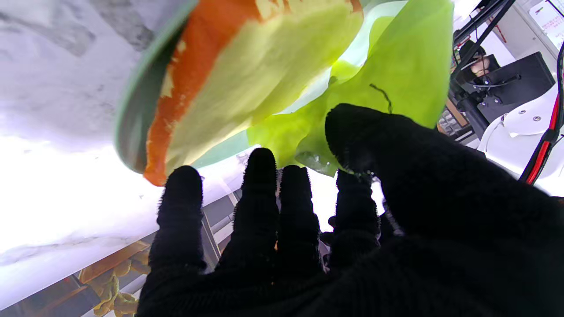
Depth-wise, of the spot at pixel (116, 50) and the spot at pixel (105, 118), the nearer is the spot at pixel (116, 50).
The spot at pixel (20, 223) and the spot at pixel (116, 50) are 13.1 cm apart.
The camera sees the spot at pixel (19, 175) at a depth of 10.4 cm.
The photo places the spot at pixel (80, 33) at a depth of 6.7 cm.
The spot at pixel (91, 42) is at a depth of 7.1 cm.
